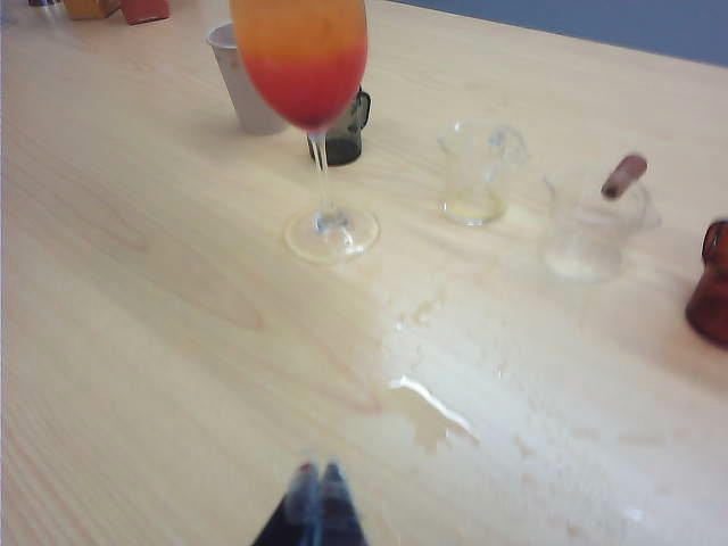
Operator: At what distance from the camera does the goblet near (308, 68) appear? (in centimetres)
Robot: About 28.2 centimetres from the camera.
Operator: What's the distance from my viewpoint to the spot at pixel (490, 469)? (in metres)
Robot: 0.262 metres, roughly.
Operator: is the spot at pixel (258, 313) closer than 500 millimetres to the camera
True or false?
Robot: true
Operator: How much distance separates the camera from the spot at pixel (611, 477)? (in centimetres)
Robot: I'd say 25.5 centimetres.
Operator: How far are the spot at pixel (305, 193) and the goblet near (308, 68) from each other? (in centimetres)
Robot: Approximately 17.4 centimetres.
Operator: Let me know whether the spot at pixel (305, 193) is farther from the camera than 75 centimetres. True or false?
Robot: false
